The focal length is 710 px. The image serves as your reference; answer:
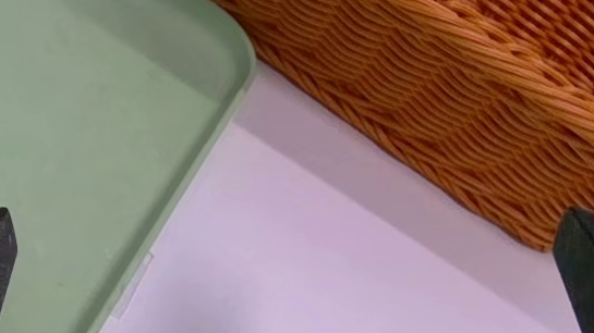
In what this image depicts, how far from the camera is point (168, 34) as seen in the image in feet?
1.043

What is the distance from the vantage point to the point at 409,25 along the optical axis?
0.274 meters

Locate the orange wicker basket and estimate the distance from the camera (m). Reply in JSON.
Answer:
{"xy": [500, 103], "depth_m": 0.290}

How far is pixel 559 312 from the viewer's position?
0.334 meters

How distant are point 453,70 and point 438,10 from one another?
33 millimetres

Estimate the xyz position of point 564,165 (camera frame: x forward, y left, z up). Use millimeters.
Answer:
(297, -105, -1)

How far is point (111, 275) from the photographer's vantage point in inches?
9.04

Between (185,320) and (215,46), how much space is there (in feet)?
0.449

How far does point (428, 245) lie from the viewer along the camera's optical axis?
1.045 feet

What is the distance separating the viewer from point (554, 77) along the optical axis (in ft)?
0.892

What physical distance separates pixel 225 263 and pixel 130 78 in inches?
3.48

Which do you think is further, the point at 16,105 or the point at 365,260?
the point at 365,260

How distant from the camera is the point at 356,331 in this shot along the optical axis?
0.269 m

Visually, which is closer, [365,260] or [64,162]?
[64,162]

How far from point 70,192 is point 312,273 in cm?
9.7

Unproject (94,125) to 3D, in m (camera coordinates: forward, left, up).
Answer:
(0.267, 0.077, 0.015)

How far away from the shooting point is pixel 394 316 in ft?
0.929
